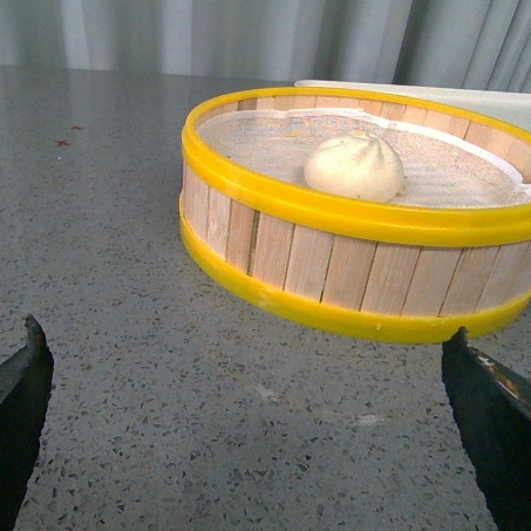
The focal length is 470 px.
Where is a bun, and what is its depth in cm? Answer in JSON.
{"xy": [354, 165], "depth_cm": 26.3}
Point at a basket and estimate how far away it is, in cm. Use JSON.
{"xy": [378, 267], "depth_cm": 19.9}
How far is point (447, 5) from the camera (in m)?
0.649
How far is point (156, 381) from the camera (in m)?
0.190
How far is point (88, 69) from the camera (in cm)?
73.9
